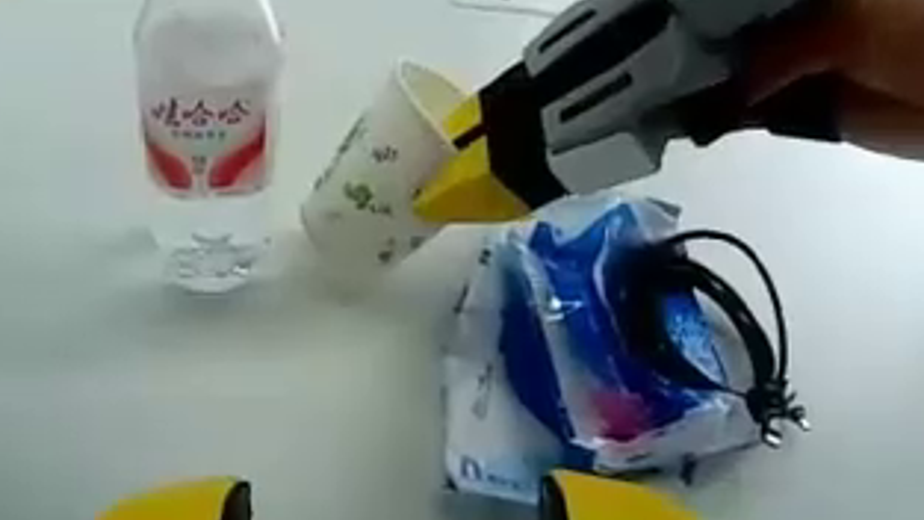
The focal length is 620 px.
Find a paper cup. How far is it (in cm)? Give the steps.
Pixel: (361, 223)
Edges: (337, 270), (452, 83)
Size in pixels = √((452 - 337)² + (270 - 83)²) = 220 px
True size ≈ 9.6 cm
Depth = focal length · true size / size in pixels = 620 · 9.6 / 220 = 27.1 cm
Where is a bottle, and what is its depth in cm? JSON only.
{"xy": [211, 54], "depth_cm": 19.1}
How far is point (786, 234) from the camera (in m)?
0.386
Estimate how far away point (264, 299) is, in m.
0.272
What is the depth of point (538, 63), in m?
0.216
